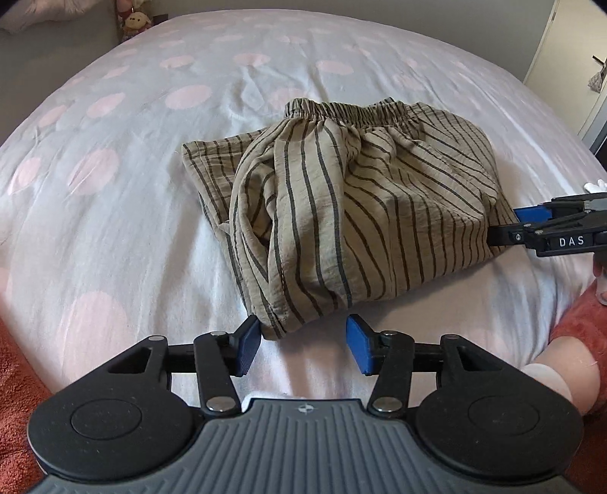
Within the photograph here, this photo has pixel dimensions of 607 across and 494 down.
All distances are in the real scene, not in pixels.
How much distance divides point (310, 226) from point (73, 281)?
180 mm

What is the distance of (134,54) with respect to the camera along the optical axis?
0.451 meters

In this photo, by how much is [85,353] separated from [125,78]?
48.6cm

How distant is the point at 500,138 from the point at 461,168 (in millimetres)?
273

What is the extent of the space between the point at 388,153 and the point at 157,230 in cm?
18.9

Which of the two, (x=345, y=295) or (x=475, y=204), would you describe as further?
(x=475, y=204)

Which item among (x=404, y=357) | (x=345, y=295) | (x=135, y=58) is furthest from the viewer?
(x=135, y=58)

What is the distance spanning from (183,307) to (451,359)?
0.153m

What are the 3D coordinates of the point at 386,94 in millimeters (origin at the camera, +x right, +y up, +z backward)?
(126, 250, -375)

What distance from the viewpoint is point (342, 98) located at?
33.8cm

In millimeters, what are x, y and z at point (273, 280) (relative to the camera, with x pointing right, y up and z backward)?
(-16, -13, -141)

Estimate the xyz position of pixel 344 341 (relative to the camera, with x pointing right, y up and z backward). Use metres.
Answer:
(0.023, -0.053, -0.165)

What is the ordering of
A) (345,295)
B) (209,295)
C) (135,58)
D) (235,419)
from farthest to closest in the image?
1. (135,58)
2. (209,295)
3. (345,295)
4. (235,419)

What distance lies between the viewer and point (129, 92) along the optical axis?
320 mm

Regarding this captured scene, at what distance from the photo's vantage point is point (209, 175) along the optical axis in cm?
20.8

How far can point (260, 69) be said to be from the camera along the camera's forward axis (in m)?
0.374

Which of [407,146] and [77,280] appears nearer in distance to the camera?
[77,280]

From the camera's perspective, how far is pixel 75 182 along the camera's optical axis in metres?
0.206

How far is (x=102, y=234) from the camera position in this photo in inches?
7.09

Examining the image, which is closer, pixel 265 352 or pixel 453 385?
pixel 453 385

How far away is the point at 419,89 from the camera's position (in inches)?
16.57

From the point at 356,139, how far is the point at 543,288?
0.231 meters

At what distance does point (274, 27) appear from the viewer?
58.6 centimetres
